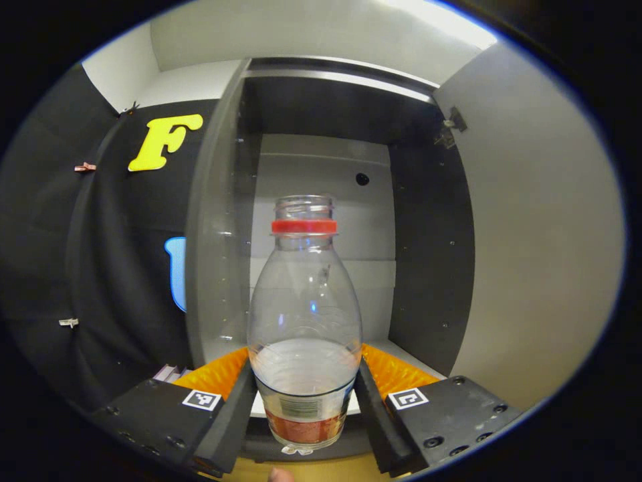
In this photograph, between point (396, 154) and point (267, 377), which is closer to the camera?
point (267, 377)

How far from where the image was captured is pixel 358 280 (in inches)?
19.06

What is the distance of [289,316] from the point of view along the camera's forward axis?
84 mm

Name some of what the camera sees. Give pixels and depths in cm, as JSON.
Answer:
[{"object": "cabinet", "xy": [222, 220], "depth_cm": 24.8}]

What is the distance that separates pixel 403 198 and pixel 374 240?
136 millimetres

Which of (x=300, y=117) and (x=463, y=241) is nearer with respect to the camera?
(x=463, y=241)

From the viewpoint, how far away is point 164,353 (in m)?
0.502

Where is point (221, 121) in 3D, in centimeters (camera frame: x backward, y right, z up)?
(-19.6, -11.4, 16.2)

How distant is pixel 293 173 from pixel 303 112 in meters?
0.173

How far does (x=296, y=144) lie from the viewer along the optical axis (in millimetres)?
501

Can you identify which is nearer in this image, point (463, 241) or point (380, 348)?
point (463, 241)

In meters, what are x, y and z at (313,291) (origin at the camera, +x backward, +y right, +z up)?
(-0.087, -0.003, -0.024)

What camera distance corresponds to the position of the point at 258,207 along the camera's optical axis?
0.472 meters

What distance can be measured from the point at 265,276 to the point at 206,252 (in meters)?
0.140

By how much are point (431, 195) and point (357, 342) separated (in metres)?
0.368

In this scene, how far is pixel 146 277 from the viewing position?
521 millimetres

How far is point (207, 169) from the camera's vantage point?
0.189 meters

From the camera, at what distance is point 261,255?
0.461 m
